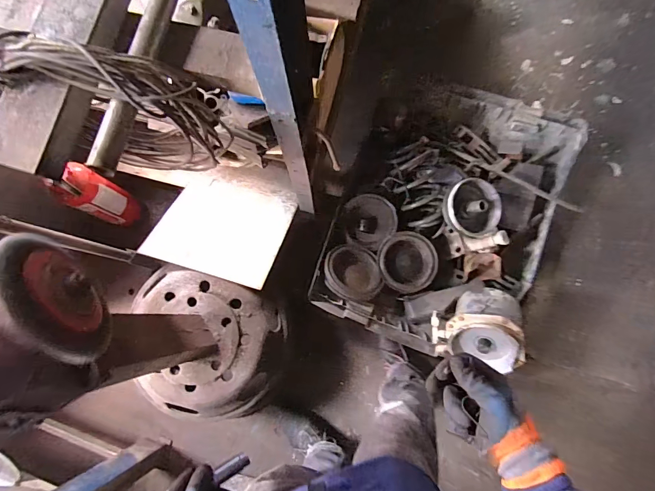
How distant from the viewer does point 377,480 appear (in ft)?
1.827

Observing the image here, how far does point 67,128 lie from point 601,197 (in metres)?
1.677

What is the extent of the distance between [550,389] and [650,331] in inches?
15.30

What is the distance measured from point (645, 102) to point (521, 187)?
73.6cm

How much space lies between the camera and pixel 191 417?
1.139 metres

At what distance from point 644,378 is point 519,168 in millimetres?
824

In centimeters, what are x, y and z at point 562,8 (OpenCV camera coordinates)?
(90.8, -92.1, 153.1)

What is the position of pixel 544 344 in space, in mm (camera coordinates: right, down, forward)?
(748, 344, 1366)

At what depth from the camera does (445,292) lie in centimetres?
129.2

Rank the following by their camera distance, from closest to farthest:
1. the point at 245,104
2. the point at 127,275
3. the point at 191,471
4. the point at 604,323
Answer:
the point at 191,471 → the point at 245,104 → the point at 127,275 → the point at 604,323

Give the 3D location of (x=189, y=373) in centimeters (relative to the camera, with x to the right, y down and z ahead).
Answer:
(-39.8, 36.6, 108.2)

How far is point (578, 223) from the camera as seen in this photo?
54.03 inches

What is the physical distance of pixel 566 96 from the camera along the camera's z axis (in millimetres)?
1509

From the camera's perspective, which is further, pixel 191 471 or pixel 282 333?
pixel 282 333

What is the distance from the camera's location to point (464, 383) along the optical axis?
1.531 ft

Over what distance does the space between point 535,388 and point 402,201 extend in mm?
802

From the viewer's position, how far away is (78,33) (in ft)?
1.821

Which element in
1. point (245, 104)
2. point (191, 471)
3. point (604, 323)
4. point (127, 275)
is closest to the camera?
point (191, 471)

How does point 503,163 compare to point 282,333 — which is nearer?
point 282,333

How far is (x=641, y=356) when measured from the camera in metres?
1.350

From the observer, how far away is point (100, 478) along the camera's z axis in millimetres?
1029

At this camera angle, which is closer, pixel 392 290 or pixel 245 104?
pixel 245 104

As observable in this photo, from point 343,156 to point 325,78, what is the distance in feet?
1.300
